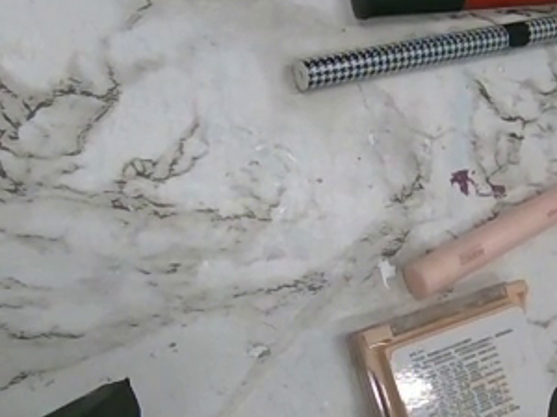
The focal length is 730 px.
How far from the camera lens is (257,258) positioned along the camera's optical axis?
0.738 feet

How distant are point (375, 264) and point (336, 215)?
0.021 metres

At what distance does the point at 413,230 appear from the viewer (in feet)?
0.816

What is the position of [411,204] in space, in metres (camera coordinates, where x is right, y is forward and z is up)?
(0.046, 0.250, 0.001)

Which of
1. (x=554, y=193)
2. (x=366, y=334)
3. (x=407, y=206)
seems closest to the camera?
(x=366, y=334)

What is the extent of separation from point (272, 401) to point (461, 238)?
0.089m

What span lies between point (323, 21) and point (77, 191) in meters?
0.096

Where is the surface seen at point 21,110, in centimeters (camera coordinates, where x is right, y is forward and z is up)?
(-6.6, 20.5, 2.5)

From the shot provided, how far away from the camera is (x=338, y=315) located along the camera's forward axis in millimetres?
233

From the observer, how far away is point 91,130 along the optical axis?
211 millimetres

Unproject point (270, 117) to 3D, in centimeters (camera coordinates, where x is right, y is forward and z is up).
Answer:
(-0.2, 23.3, 2.7)

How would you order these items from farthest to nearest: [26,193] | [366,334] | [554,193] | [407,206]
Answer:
[554,193] > [407,206] > [366,334] > [26,193]

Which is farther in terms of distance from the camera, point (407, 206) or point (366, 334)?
point (407, 206)

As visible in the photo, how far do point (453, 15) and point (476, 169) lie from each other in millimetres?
55

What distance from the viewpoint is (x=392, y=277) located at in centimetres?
24.3

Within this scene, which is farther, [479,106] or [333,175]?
[479,106]

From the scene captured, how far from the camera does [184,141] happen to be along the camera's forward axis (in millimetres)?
221

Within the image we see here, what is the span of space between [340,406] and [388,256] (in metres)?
0.053

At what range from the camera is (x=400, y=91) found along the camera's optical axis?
253 millimetres

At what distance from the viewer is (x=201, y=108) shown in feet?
0.736

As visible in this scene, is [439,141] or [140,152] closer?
[140,152]

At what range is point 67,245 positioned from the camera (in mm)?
204

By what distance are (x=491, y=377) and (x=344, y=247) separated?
0.217 feet
